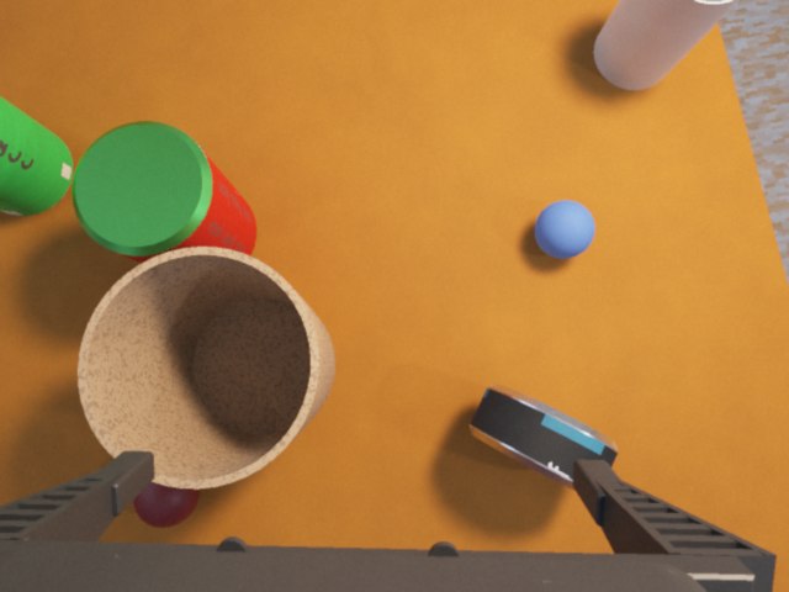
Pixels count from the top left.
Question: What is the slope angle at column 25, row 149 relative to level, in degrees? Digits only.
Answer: 90

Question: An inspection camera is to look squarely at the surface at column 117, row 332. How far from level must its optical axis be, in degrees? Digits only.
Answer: 2

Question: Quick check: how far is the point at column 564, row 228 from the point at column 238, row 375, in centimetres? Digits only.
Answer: 24

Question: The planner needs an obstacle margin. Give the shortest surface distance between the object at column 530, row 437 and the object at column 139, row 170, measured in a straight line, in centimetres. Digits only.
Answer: 18

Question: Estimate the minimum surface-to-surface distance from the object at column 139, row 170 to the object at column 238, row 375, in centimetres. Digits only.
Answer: 1

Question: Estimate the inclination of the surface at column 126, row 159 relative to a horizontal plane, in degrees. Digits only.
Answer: 0

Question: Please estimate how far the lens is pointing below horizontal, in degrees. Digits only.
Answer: 83

